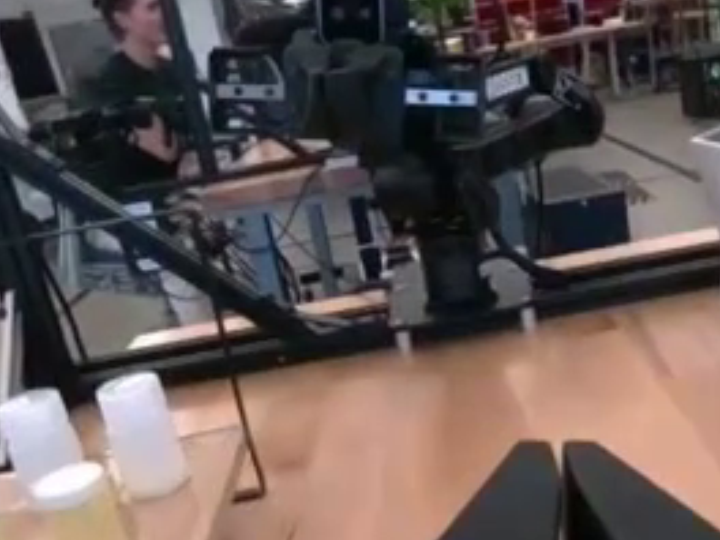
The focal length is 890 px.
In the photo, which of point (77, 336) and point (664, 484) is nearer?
point (664, 484)

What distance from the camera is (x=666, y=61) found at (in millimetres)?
4319

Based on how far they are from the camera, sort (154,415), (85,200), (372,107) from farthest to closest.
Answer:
(85,200)
(372,107)
(154,415)

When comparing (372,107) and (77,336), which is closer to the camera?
(372,107)

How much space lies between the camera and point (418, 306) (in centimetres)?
78.3

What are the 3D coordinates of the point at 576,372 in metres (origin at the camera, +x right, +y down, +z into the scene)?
(0.157, 0.074, 0.622)

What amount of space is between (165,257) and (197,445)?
0.854 feet

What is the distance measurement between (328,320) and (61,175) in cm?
24.4

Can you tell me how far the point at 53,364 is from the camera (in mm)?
803

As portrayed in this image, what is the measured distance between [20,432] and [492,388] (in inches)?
12.26

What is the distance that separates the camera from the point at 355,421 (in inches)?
24.64

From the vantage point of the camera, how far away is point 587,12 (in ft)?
14.079

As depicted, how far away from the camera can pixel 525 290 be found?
77.7cm

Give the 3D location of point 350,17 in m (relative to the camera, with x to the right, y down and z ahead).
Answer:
(-0.004, -0.167, 0.607)

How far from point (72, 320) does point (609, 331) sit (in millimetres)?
472

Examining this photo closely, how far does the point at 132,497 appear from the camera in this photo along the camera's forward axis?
1.584ft

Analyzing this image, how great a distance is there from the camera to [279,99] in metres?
0.609

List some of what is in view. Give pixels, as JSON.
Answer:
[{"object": "person", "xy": [121, 34]}]
